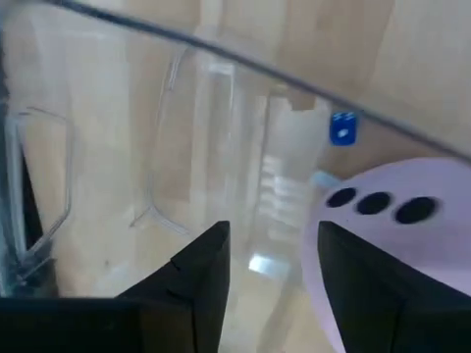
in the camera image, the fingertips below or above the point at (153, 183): Below
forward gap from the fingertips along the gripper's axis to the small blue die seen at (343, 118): 0.072 meters
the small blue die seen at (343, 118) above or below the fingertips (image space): Above
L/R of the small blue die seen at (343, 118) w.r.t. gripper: Right
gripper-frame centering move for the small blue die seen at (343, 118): 0.044 meters to the right, then 0.029 meters up
